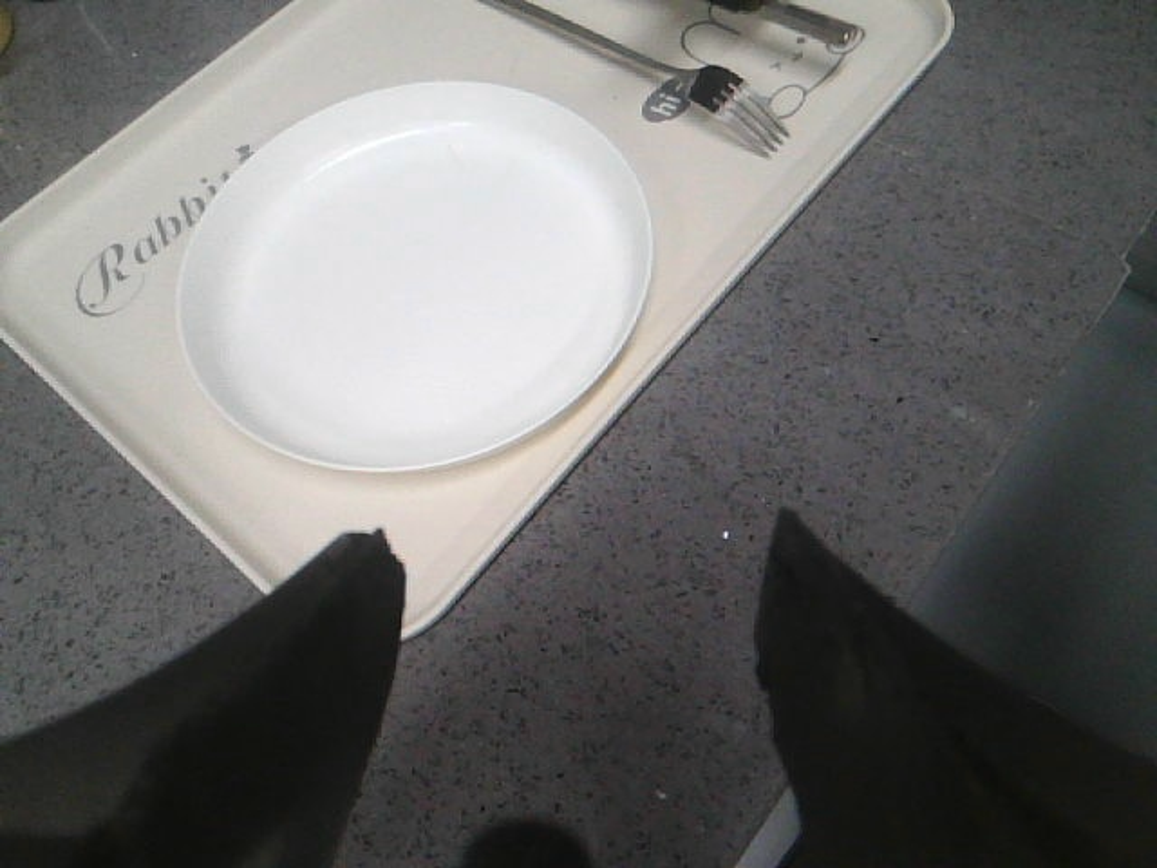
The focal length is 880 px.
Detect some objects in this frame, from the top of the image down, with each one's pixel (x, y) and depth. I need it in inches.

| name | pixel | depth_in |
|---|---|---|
| silver fork | [724, 93] | 14.8 |
| beige tray | [87, 268] | 14.9 |
| white plate | [407, 277] | 14.1 |

